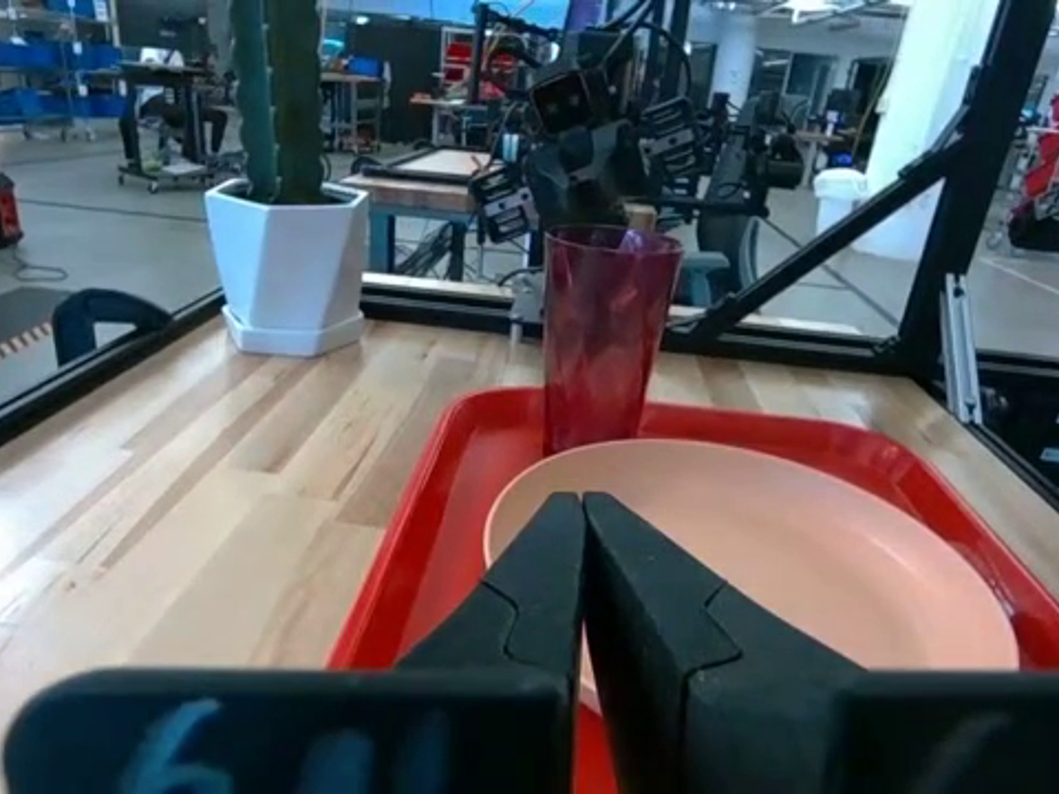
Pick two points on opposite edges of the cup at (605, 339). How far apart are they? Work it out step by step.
Physical size ~ 7.5 cm
Opposite edges: (543, 338), (658, 341)
Size in pixels = sqrt((658 - 543)**2 + (341 - 338)**2) = 115 px
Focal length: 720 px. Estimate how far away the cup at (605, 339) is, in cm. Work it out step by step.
Distance from the camera = focal length * physical size / size in pixels = 720 * 7.5 / 115 = 47.0 cm
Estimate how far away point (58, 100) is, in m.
4.861
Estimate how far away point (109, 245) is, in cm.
387.5
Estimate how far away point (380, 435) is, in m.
0.533
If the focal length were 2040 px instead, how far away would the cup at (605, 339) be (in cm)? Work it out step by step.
Distance from the camera = focal length * physical size / size in pixels = 2040 * 7.5 / 115 = 133.0 cm
